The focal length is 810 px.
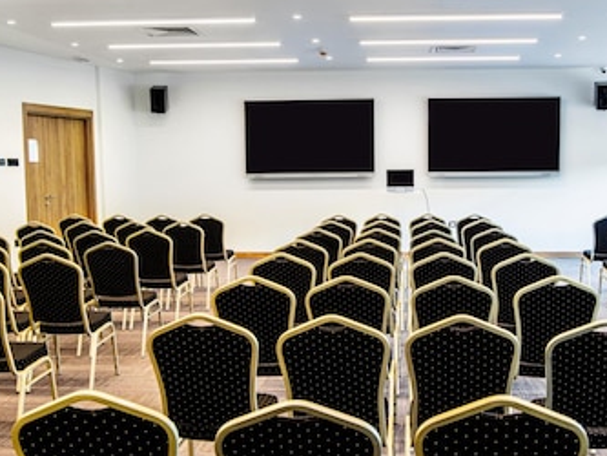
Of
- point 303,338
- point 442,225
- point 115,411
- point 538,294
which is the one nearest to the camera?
point 115,411

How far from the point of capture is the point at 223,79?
1651 centimetres

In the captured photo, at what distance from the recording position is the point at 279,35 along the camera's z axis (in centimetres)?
1184

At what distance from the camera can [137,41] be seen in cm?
1243

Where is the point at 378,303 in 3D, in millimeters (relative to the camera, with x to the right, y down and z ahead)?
(466, 471, 5027)

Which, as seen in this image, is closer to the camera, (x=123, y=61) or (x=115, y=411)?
(x=115, y=411)

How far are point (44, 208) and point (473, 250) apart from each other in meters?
8.58

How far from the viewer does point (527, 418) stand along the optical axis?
7.69ft

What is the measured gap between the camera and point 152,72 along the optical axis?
16.7 m

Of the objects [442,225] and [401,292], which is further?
[442,225]

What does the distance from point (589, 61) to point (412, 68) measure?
10.9ft

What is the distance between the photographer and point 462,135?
51.8ft

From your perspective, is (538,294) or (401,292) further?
(401,292)

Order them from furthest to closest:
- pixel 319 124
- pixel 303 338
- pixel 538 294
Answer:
pixel 319 124 → pixel 538 294 → pixel 303 338

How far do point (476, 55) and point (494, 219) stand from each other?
3596 mm

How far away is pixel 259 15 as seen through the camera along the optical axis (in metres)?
10.3

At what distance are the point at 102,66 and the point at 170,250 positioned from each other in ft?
27.4

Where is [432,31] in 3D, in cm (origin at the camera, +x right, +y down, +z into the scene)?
(181, -272, 1137)

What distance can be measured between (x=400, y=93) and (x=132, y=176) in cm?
563

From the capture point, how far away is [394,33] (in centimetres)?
1162

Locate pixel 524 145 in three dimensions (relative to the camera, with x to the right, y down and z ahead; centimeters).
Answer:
(431, -162, 1568)

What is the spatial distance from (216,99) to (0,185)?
16.5 feet

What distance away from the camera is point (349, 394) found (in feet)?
12.5
